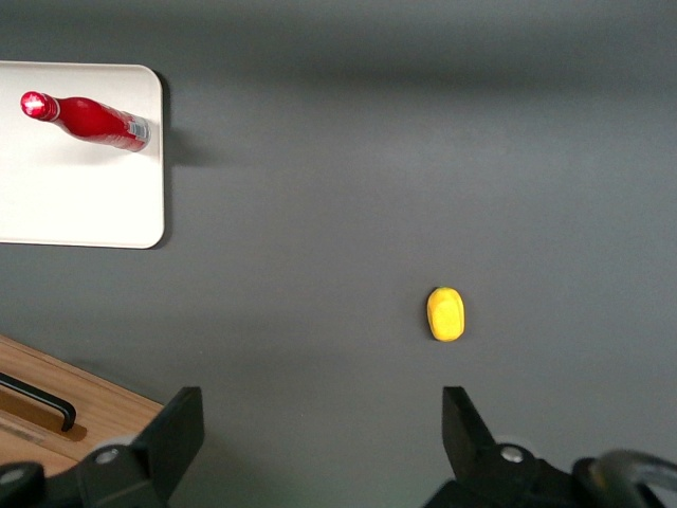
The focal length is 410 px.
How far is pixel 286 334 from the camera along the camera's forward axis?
2.071ft

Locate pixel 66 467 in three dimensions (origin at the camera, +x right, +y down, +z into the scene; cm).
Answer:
(-33.0, 25.3, 48.0)

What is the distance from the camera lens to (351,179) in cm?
59.8

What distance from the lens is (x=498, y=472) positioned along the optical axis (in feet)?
0.289

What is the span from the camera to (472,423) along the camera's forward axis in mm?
111

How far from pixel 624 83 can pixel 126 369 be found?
86.1 centimetres

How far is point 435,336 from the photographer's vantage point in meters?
0.591

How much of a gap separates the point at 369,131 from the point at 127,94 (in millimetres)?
360

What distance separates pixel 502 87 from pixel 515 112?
0.132 feet

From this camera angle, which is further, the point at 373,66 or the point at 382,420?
the point at 382,420

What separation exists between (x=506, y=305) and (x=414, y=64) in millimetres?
378

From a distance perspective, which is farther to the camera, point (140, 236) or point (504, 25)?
point (140, 236)

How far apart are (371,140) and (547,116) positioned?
252 mm

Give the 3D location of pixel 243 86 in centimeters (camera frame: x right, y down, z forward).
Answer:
(-14.4, -24.3, 58.7)

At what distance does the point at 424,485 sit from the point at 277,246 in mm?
452

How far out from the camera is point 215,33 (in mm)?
579

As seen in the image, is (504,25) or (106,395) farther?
(106,395)

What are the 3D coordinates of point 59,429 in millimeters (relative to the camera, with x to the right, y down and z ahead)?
(-364, 224, 518)

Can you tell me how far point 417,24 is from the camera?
568mm

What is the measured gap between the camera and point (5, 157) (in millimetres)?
612

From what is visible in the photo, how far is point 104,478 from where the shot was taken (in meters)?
0.088
